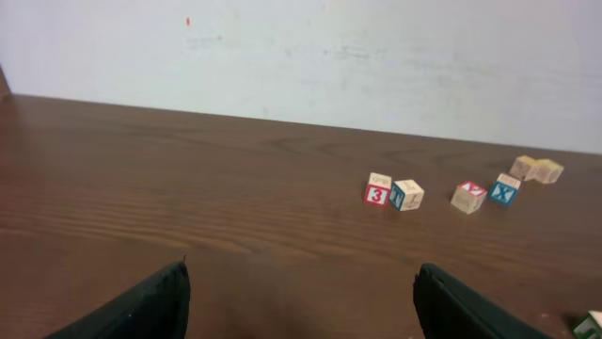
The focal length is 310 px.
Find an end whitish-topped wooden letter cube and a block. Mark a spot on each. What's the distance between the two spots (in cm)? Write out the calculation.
End whitish-topped wooden letter cube: at (379, 182), depth: about 40.4 cm
Block: at (406, 197), depth: about 39.3 cm
Gap across the image: about 3.8 cm
Depth gap = 40.4 - 39.3 = 1.1 cm
Total distance = sqrt(gap across the image^2 + depth gap^2) = sqrt(3.8^2 + 1.1^2) = 4.0 cm
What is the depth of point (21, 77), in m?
0.561
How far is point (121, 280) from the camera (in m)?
0.272
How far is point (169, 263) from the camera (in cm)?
29.5
